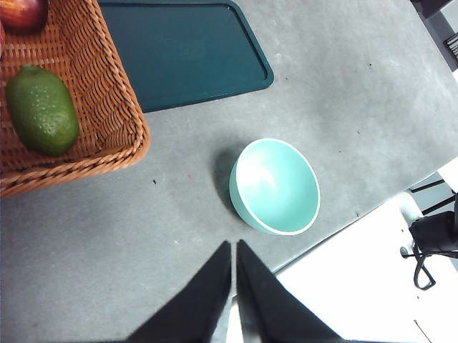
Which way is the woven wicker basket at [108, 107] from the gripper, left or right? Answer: Pretty sure it's left.
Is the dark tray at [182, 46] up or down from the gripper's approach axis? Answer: It's up.
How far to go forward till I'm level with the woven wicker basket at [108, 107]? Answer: Roughly 9.1 in.
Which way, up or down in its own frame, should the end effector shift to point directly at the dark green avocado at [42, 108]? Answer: Go up.
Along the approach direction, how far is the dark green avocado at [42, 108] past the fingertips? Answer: Close to 6.8 in.
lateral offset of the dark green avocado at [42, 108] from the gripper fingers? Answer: 6.4 in left, approximately.
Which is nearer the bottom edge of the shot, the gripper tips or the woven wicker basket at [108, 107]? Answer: The gripper tips are closer to the bottom edge than the woven wicker basket at [108, 107].
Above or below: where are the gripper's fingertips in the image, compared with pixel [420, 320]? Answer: The gripper's fingertips appear above pixel [420, 320] in the image.
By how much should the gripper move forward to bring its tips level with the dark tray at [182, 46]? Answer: I'd say 15.2 in.
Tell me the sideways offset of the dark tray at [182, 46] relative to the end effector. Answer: Estimate: 2.9 in left.
